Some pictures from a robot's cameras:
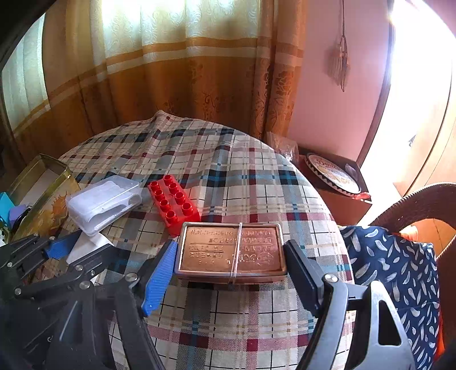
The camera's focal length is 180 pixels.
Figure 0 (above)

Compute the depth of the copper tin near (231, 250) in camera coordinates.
0.111 m.

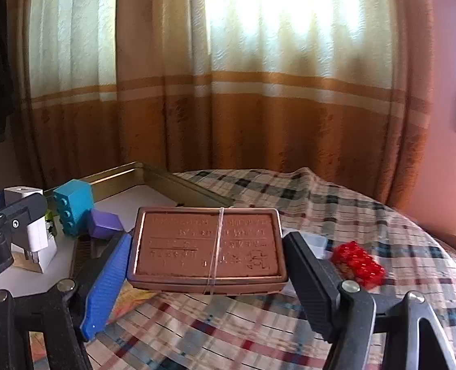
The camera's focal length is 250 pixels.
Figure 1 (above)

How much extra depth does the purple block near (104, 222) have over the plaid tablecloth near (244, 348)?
0.084 m.

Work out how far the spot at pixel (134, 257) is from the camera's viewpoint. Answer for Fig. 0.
0.135 m.

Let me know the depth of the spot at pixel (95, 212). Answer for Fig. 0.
0.113 m.

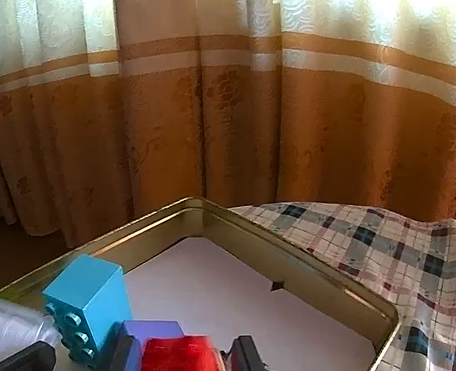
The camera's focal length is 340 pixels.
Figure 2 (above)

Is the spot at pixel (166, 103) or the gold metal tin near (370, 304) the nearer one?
The gold metal tin near (370, 304).

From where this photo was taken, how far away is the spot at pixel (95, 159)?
0.954 m.

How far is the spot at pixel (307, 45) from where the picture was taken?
0.540 m.

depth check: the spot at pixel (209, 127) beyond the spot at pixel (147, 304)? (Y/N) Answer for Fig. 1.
Y.

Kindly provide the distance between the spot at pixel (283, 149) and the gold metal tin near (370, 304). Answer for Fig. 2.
0.463 m.

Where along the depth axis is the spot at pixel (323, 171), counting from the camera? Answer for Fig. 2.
0.645 m.

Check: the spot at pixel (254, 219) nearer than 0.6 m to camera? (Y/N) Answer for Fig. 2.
Y.

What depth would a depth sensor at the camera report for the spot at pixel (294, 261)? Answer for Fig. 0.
0.092 m.

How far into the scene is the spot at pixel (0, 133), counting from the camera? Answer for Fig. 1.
0.886 m.

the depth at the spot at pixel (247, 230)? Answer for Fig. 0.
0.122 m.

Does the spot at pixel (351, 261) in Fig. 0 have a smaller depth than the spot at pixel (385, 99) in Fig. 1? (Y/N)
Y.

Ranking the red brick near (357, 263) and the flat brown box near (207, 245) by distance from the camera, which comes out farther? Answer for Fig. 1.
The red brick.

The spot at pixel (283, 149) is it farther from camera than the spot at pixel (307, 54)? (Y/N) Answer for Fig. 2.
Y.

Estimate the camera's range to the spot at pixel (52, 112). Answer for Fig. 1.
1.020 m.

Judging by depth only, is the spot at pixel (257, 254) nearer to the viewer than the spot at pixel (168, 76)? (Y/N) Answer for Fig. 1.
Y.

